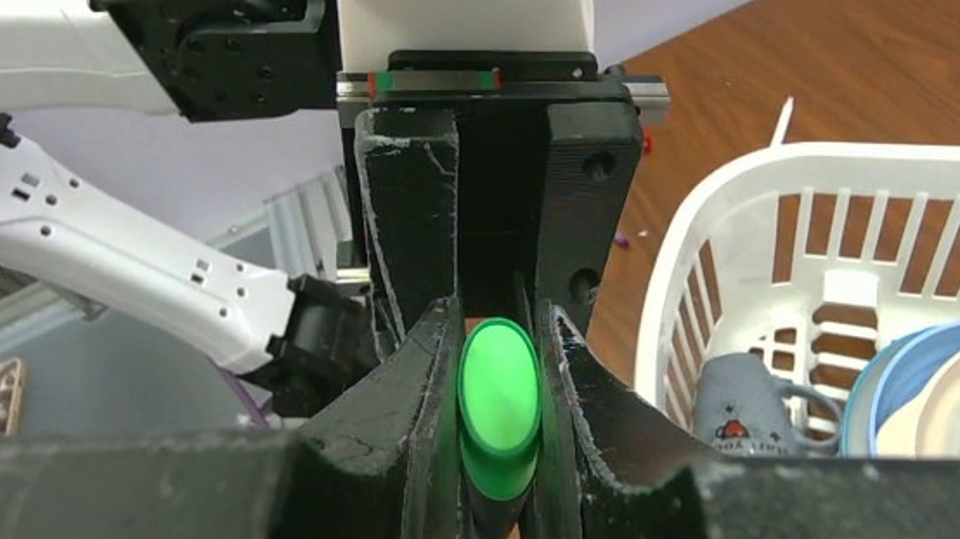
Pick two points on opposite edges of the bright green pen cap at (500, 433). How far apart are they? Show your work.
Real size ≈ 3.1 cm
Edges: (495, 319), (503, 499)
Apparent size = sqrt((503 - 495)^2 + (499 - 319)^2) = 180 px
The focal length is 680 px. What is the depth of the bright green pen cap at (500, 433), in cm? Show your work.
Distance = focal length * real size / apparent size = 680 * 3.1 / 180 = 11.7 cm
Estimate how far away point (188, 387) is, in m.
0.639
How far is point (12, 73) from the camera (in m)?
0.247
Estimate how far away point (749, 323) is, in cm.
51.1
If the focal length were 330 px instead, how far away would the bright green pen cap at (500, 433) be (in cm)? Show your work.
Distance = focal length * real size / apparent size = 330 * 3.1 / 180 = 5.7 cm
